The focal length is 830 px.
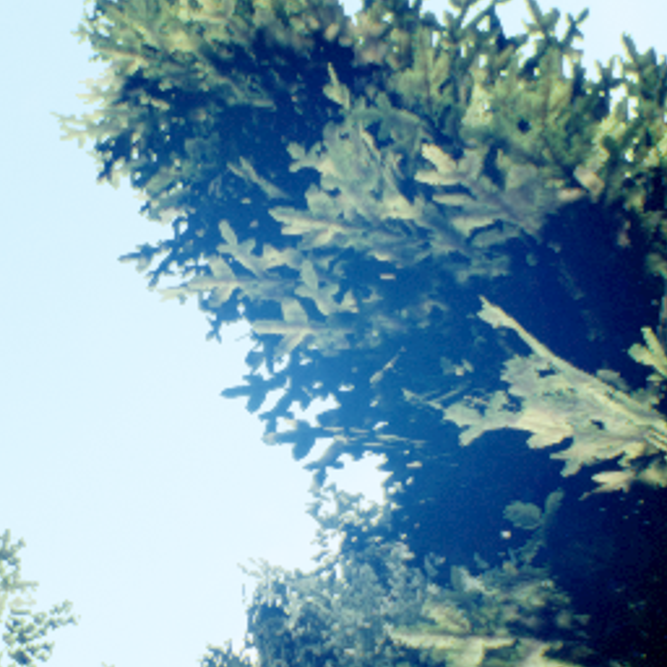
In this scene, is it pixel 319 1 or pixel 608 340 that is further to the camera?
pixel 319 1

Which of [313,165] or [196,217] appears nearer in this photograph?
[313,165]

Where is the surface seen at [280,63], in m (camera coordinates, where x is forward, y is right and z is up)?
(12.14, -0.81, 3.73)

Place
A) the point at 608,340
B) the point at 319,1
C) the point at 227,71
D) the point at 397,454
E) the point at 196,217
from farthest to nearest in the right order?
the point at 196,217
the point at 319,1
the point at 227,71
the point at 397,454
the point at 608,340

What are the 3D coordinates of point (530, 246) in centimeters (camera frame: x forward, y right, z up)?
(830, 182, 79)

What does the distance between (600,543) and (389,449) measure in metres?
3.90

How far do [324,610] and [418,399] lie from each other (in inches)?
1250

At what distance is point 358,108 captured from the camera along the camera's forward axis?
10327 mm

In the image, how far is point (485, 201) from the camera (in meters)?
8.59

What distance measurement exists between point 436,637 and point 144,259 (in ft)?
31.8

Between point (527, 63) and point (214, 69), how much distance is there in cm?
426

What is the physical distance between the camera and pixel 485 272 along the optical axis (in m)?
9.15

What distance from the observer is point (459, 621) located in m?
6.70

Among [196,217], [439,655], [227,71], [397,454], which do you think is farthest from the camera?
[196,217]

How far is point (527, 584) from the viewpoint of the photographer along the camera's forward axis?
22.3ft

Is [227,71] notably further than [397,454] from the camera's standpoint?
Yes

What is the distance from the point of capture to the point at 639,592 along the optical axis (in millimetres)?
7083

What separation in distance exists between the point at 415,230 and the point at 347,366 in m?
1.75

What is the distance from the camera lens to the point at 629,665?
22.1 ft

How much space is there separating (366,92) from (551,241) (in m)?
4.80

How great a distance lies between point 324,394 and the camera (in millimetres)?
11733

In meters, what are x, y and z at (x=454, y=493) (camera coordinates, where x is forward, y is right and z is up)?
(9.27, 1.31, -1.78)

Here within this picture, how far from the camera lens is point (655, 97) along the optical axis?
397 inches
